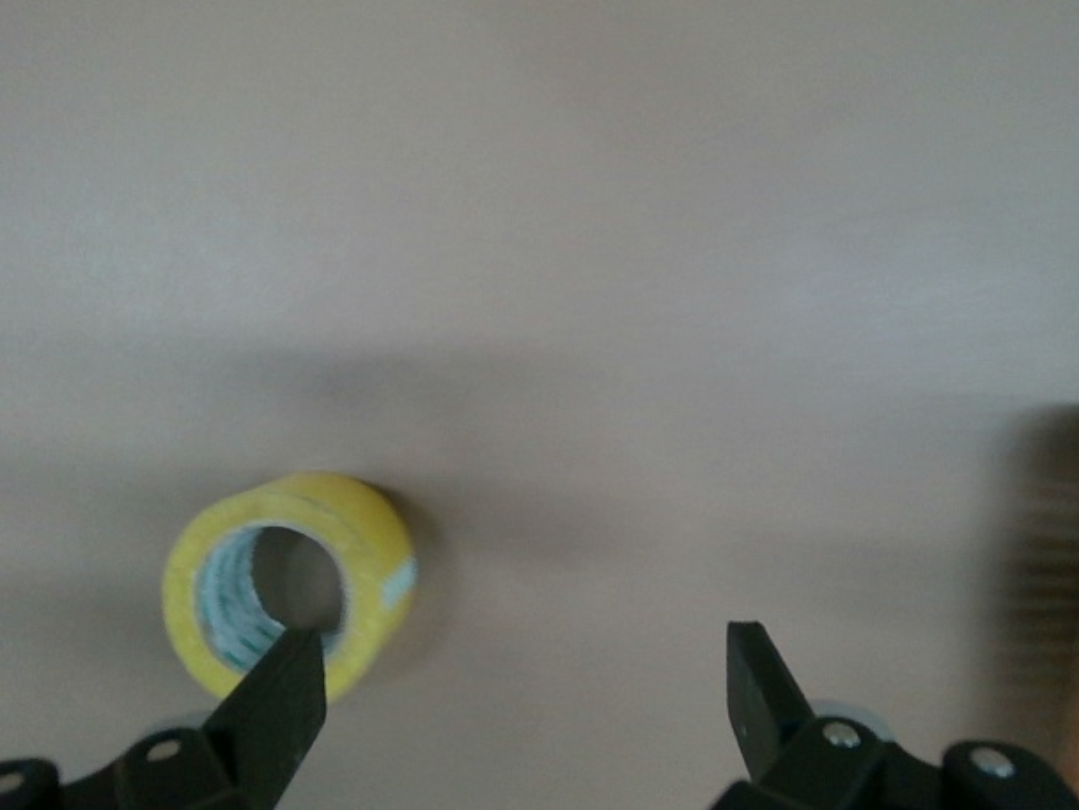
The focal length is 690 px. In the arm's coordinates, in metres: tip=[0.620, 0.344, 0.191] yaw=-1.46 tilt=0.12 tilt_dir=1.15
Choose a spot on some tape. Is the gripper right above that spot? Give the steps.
Tape: at (218, 623)
Where the gripper would land: (585, 486)
Error right in the picture: about -0.176 m
Error up in the picture: about -0.061 m
Picture right, in the arm's axes = (cos(yaw), sin(yaw)) = (cos(-1.46), sin(-1.46)) = (0.111, -0.994)
Picture up, in the arm's axes = (-sin(yaw), cos(yaw)) = (0.994, 0.111)
Move = error right * picture right + error up * picture up = -0.176 * (0.111, -0.994) + (-0.061) * (0.994, 0.111) = (-0.080, 0.168) m
Goal = tip + move = (0.620, 0.344) + (-0.080, 0.168) = (0.540, 0.512) m
Distance to move = sqrt((-0.080)^2 + 0.168^2) = 0.186 m
Lined up (within 0.02 m)? 0.186 >= 0.02, so no
